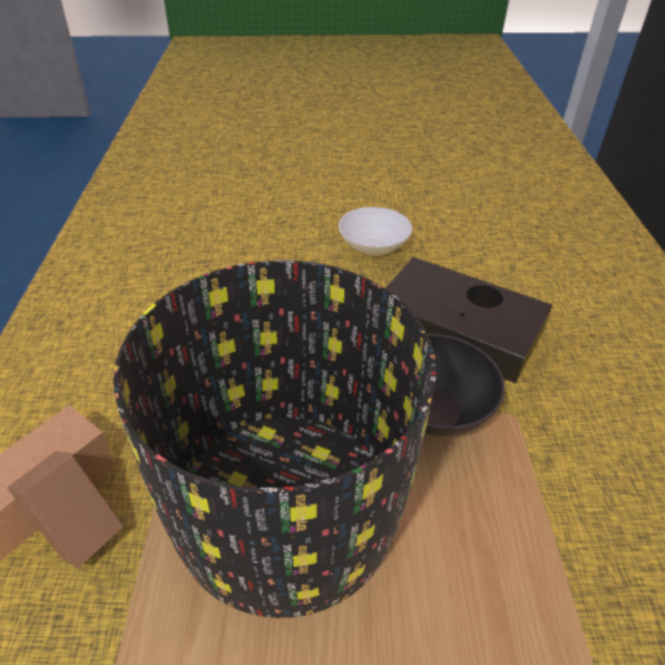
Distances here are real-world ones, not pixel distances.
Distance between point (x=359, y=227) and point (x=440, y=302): 21.4 centimetres
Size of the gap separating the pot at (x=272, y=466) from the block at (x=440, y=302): 15.3 centimetres
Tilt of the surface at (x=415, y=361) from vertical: 0°
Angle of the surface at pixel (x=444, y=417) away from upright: 90°
